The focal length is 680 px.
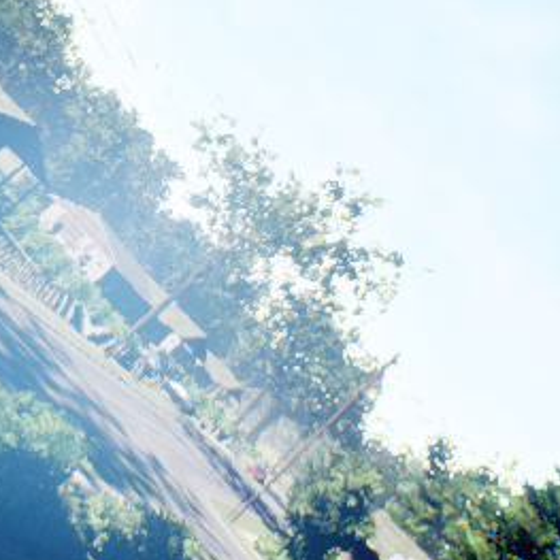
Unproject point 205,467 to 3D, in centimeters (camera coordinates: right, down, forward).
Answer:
(-523, 1179, 4534)

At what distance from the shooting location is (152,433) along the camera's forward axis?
35.2m

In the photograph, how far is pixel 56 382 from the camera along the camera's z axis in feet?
77.3

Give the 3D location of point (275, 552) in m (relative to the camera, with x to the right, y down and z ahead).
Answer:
(-0.66, 13.02, 35.57)

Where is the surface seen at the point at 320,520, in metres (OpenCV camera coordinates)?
(1.51, 11.55, 36.08)

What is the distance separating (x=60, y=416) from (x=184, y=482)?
21.6 metres

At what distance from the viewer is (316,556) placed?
4362cm

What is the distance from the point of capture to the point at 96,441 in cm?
2162

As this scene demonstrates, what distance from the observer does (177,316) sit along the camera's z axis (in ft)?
242

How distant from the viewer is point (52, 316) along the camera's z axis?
3488 centimetres

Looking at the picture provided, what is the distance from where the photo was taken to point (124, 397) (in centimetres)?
3666

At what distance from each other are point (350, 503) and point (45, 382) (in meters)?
19.8

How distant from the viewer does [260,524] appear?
47.0 metres

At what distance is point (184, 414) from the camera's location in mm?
64783
